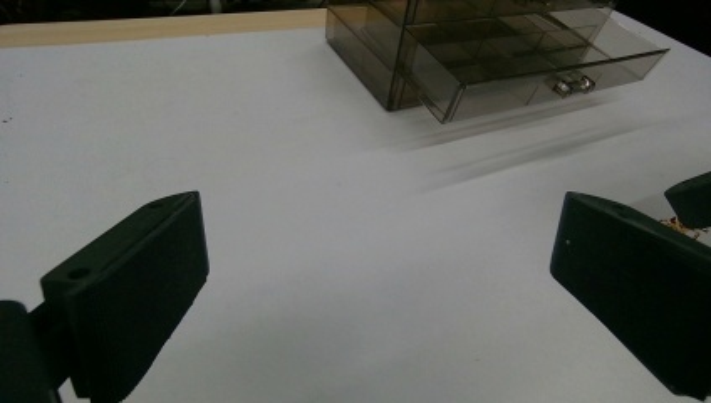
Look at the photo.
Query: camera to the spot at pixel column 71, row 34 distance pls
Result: Approximately 35.0 centimetres
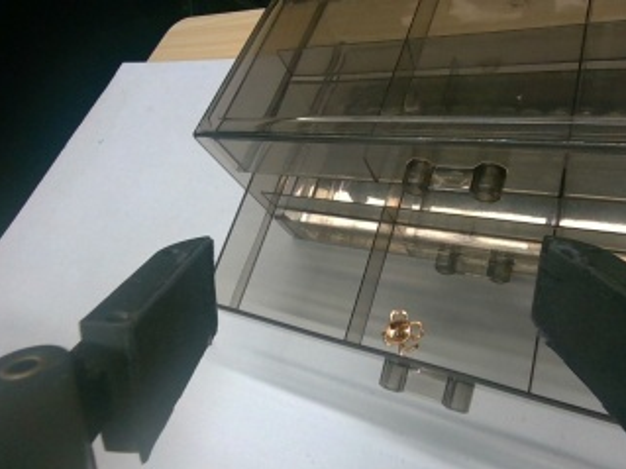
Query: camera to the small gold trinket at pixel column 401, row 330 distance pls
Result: Approximately 18.1 centimetres
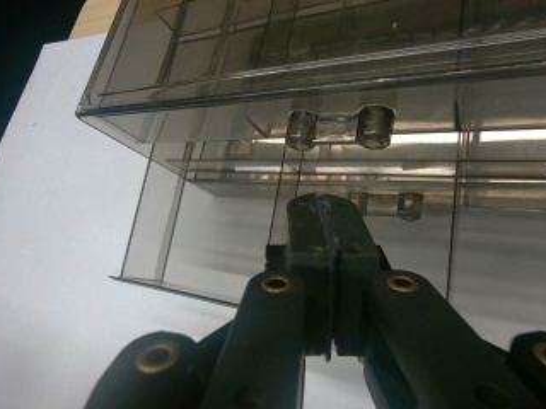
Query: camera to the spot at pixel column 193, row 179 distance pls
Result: Approximately 21.1 centimetres
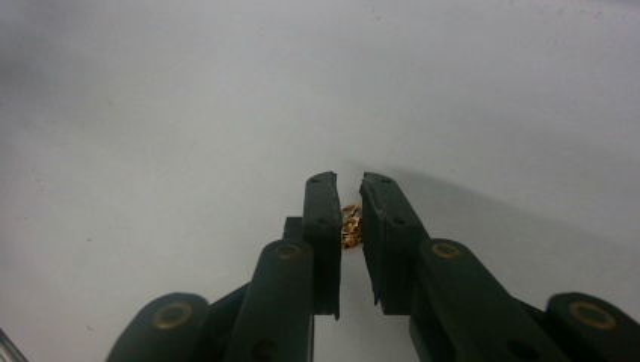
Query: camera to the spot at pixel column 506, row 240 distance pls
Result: Approximately 10.5 centimetres
